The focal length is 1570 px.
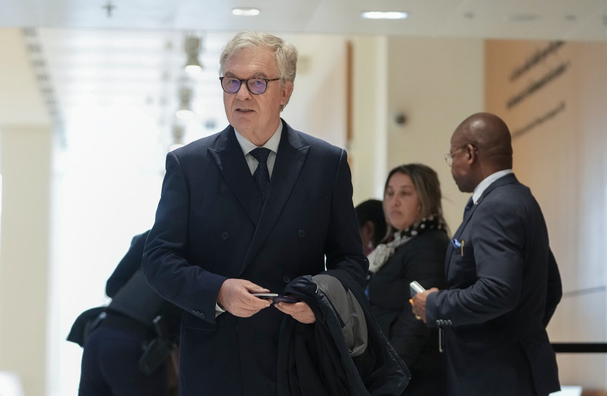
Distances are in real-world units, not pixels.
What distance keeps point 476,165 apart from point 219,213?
2.13m

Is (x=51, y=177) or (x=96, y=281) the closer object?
(x=51, y=177)

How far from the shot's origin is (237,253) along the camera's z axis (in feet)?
14.4

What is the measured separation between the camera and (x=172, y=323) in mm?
7219

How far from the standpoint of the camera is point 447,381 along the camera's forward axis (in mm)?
6168

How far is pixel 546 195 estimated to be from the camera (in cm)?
1533

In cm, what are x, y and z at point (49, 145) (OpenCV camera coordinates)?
(-394, -81, 2439)

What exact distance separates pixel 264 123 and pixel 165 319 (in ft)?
9.25

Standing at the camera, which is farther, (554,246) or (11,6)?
(554,246)

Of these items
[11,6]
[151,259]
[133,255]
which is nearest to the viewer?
[151,259]

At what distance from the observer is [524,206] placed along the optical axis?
590cm

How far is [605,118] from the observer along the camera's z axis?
12484mm

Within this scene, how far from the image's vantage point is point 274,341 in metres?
4.38

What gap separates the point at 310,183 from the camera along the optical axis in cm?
453

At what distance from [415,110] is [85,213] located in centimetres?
2113

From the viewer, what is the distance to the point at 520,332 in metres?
5.89

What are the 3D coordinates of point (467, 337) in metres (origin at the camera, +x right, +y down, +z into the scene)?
(0.63, 0.53, 6.00)

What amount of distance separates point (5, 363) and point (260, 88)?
64.0 ft

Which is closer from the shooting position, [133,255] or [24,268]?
[133,255]

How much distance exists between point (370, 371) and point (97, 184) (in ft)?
106

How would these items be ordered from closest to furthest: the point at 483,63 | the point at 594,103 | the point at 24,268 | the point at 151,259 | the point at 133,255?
the point at 151,259, the point at 133,255, the point at 594,103, the point at 483,63, the point at 24,268

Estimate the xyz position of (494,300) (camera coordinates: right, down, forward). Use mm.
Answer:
(678, 365, 5574)

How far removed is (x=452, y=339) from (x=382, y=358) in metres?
1.70
